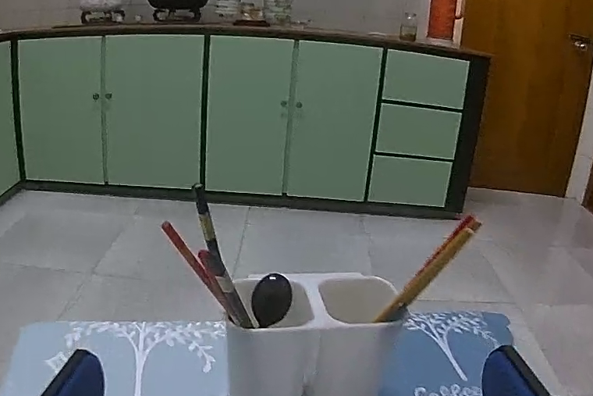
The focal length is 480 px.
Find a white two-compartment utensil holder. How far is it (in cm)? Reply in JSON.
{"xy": [329, 351], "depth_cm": 38.6}
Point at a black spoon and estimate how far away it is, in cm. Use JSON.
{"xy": [273, 294], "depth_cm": 41.8}
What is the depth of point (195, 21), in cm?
200.9
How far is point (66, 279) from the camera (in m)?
1.48
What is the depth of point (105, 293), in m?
1.44
